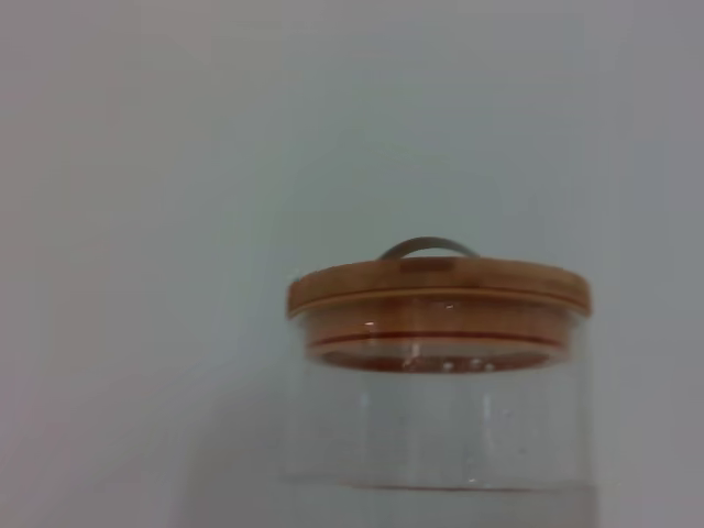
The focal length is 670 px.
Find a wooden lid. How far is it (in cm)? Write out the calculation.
Pixel: (389, 277)
Endpoints: (302, 277), (580, 276)
Size in pixels = √((580 − 302)² + (277 − 276)²) = 278 px
Real size ≈ 12.2 cm
Distance from the camera = focal length × real size / size in pixels = 670 × 12.2 / 278 = 29.4 cm
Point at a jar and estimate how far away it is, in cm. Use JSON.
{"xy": [438, 415], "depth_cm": 31.3}
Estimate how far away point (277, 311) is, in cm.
44.4
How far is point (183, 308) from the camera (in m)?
0.429
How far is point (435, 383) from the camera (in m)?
0.312
